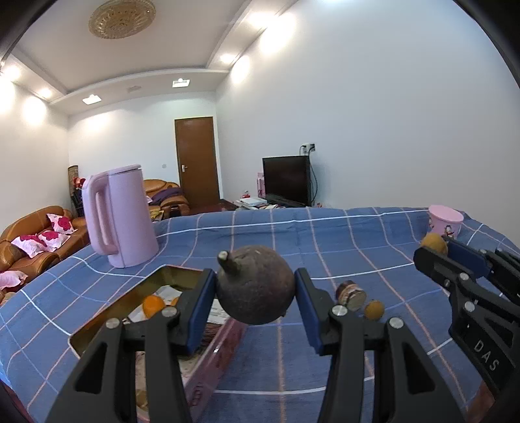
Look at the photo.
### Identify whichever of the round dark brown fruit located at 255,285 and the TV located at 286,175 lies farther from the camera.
TV

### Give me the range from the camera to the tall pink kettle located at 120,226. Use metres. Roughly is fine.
0.35

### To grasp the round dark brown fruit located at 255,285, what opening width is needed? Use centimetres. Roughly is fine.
4

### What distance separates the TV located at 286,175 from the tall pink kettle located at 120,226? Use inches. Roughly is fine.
67

